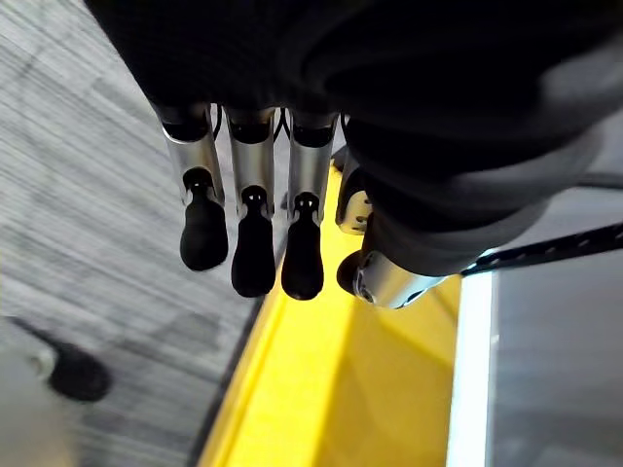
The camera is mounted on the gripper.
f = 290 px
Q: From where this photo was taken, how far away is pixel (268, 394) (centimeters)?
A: The depth is 41.2 centimetres.
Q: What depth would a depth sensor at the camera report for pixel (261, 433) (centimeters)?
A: Around 39.6 centimetres.
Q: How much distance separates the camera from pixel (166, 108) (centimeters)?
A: 8.6 centimetres.
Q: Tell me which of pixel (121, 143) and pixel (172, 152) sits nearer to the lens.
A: Closer: pixel (172, 152)
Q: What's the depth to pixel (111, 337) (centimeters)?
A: I'd estimate 50.7 centimetres.
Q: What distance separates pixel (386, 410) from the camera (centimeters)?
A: 51.4 centimetres, roughly.
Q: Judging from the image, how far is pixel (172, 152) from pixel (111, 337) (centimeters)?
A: Roughly 53.4 centimetres in a straight line.
